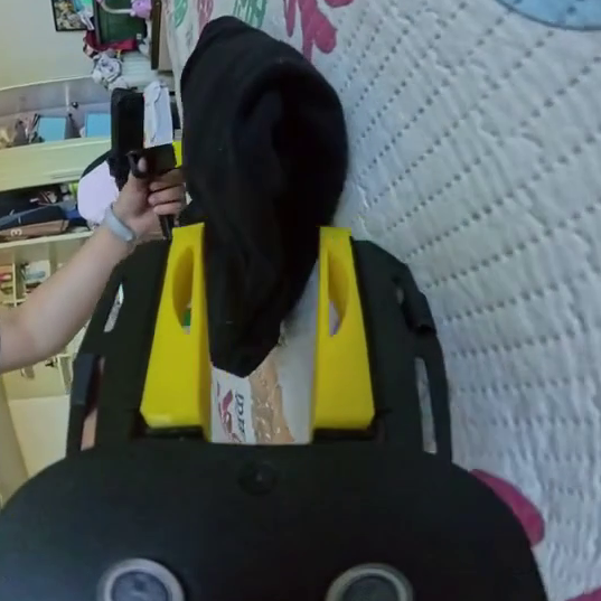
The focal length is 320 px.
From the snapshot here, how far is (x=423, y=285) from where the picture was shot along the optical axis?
8.6 centimetres

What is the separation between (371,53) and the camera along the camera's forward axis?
0.243 feet

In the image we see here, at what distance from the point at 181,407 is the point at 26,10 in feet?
6.411

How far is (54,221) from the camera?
1364 millimetres

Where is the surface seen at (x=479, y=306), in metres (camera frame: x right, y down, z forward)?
(0.043, 0.003, 0.070)

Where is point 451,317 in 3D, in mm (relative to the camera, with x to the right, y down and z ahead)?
(40, 6, 79)

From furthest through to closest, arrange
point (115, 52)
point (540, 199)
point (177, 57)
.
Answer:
point (115, 52)
point (177, 57)
point (540, 199)

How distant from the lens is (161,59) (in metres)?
0.960

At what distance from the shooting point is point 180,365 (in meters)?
0.071

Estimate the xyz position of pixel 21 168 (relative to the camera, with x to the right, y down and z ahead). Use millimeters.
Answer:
(-1608, -685, 1248)

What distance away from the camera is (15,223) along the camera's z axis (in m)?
1.271

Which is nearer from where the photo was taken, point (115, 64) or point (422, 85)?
point (422, 85)

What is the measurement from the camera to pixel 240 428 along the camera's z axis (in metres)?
0.411

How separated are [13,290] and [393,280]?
2234 mm

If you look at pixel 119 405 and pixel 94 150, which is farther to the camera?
pixel 94 150

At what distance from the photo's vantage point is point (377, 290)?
0.089 meters

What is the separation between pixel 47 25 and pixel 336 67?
76.08 inches

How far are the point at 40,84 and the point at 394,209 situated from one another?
2168 millimetres

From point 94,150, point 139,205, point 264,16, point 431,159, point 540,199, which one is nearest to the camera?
point 540,199

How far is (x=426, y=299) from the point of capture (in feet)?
0.281

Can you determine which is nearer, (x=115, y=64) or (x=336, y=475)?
(x=336, y=475)

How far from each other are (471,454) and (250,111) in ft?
0.410

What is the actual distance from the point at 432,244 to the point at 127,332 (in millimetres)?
83
